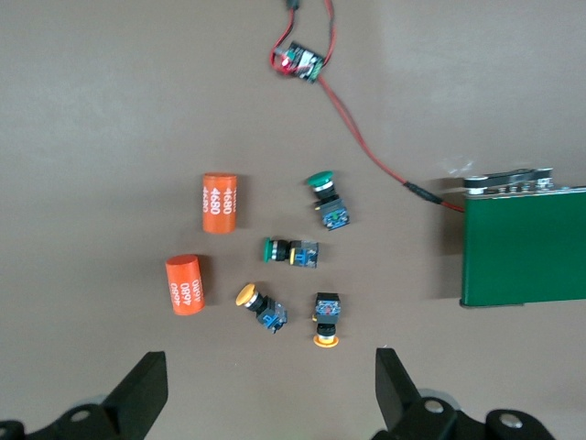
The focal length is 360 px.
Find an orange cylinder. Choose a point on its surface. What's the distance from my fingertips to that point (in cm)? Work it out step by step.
Where the fingertips would meet: at (273, 358), depth ≈ 16.4 cm
Orange cylinder: at (184, 285), depth ≈ 51.6 cm
Forward = object depth - fingertip depth = 51.6 - 16.4 = 35.2 cm
Right of the fingertips ≈ -15.2 cm
Down from the fingertips ≈ 2.7 cm
Distance = sqrt(forward^2 + right^2 + down^2) = sqrt(35.2^2 + (-15.2)^2 + 2.7^2) = 38.4 cm
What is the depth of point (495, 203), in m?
0.442
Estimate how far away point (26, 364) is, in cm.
60.8
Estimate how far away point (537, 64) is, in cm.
46.2
